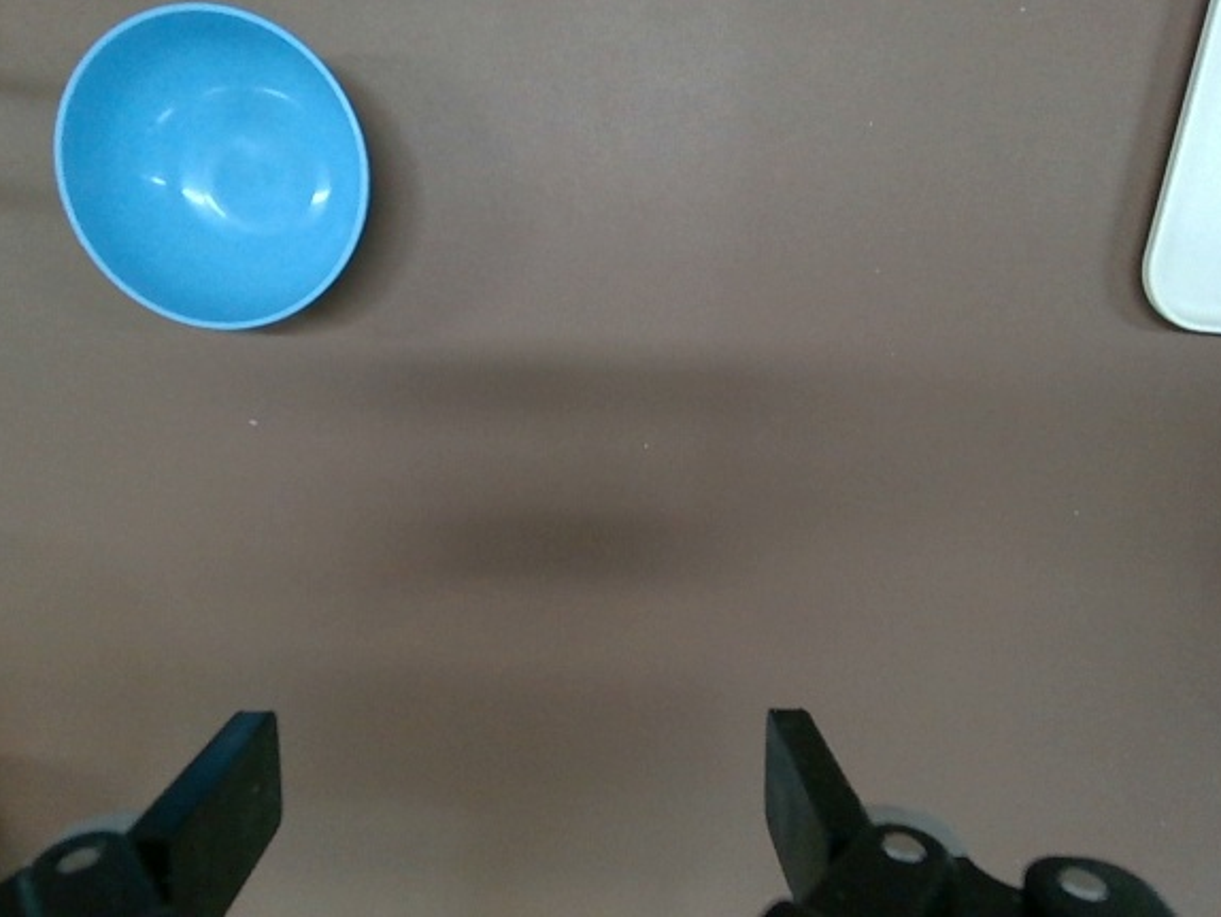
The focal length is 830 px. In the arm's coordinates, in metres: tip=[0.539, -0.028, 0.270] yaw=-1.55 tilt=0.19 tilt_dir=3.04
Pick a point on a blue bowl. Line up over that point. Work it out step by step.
Blue bowl: at (215, 167)
Going straight down, the gripper lands at: (567, 395)
Error right in the image ≈ -0.164 m
Error up in the image ≈ 0.115 m
Image right, in the arm's axes = (cos(yaw), sin(yaw)) = (cos(-1.55), sin(-1.55)) = (0.021, -1.000)
Image up, in the arm's axes = (-sin(yaw), cos(yaw)) = (1.000, 0.021)
Move = error right * image right + error up * image up = -0.164 * (0.021, -1.000) + 0.115 * (1.000, 0.021) = (0.112, 0.166) m
Target = tip + move = (0.539, -0.028) + (0.112, 0.166) = (0.651, 0.138) m
Length of the move = sqrt(0.112^2 + 0.166^2) = 0.200 m
Lined up before the move (within 0.02 m)? 0.200 >= 0.02, so no
